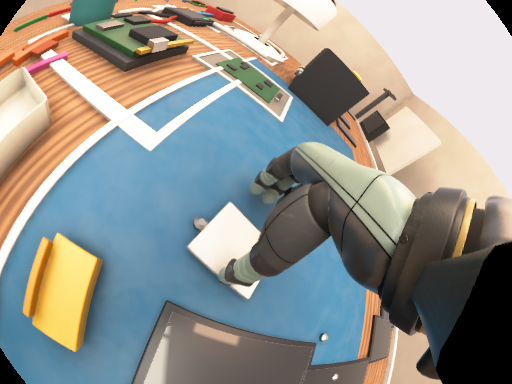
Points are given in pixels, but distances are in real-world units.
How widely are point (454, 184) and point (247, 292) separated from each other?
1.46m

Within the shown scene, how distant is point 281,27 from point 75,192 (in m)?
2.33

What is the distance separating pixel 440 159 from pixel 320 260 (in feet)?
4.89

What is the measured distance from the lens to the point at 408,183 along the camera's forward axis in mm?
1081

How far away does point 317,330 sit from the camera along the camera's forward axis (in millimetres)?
214

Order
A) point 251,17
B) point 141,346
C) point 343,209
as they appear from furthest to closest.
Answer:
point 251,17 → point 141,346 → point 343,209

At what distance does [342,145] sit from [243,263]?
27.33 inches

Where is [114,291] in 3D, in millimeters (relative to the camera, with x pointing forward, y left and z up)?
(110, 128, -90)

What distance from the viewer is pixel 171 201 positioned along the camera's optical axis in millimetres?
184

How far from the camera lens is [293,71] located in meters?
0.86

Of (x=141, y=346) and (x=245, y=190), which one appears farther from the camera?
(x=245, y=190)

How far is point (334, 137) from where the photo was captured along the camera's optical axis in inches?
25.35

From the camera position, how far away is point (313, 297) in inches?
9.44

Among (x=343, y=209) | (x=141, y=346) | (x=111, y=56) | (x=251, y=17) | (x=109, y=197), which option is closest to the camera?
(x=343, y=209)

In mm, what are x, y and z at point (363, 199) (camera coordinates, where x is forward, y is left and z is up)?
(66, -45, -3)

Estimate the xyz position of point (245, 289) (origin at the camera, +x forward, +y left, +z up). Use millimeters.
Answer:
(180, 12, -108)

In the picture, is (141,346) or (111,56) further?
(111,56)

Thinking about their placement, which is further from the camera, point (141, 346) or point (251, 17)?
point (251, 17)

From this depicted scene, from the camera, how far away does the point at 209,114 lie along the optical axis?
0.922 ft

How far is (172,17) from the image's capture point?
0.38m

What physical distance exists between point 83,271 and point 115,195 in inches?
3.40

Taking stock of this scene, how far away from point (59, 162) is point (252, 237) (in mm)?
258

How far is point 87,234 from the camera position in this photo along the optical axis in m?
0.11
